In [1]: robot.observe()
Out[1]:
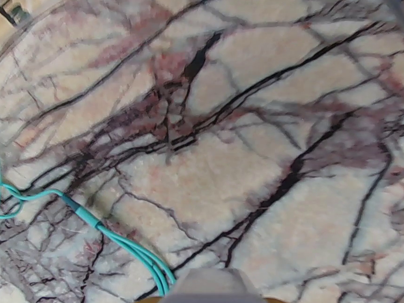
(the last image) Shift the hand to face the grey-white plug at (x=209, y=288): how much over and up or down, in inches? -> left: 0.1 in and up: 0.6 in
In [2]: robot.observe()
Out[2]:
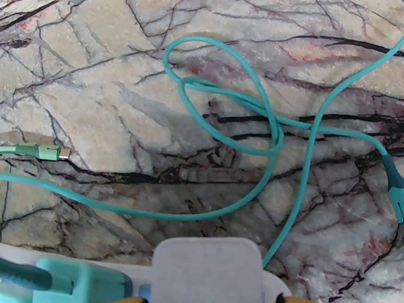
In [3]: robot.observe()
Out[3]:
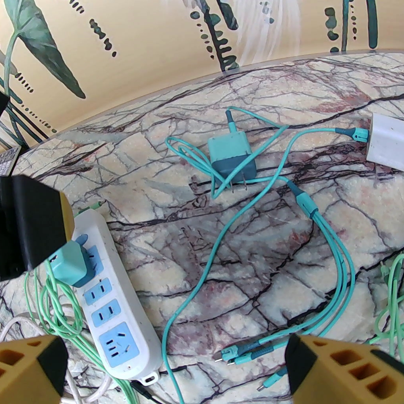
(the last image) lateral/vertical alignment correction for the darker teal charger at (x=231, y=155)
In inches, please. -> right: 1.9 in and up: 0.6 in
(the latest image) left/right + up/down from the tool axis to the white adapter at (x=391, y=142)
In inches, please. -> right: 7.8 in and up: 2.2 in
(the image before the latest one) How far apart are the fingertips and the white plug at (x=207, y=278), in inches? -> 0.6 in
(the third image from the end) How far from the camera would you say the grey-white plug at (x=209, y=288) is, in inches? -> 2.9 in
